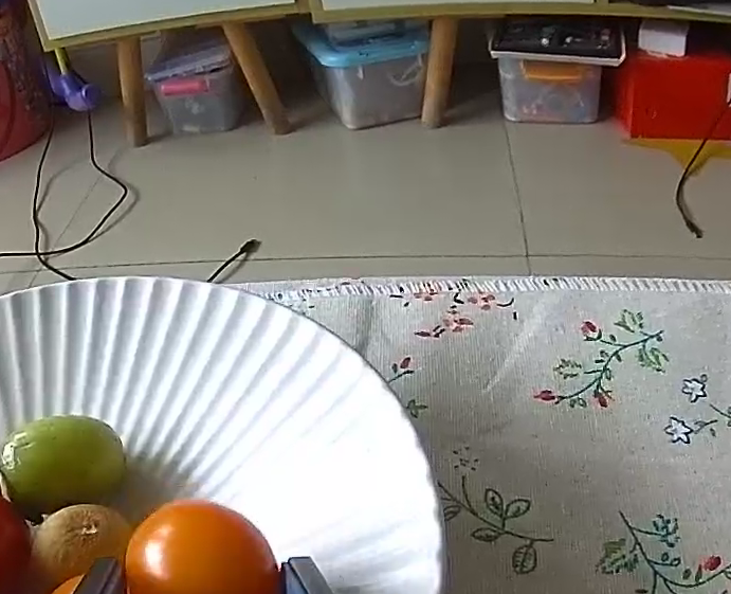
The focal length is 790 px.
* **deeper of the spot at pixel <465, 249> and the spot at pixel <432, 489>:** The spot at pixel <465, 249>
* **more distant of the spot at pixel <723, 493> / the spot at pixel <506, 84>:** The spot at pixel <506, 84>
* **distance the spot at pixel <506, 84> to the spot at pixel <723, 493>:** 94.0cm
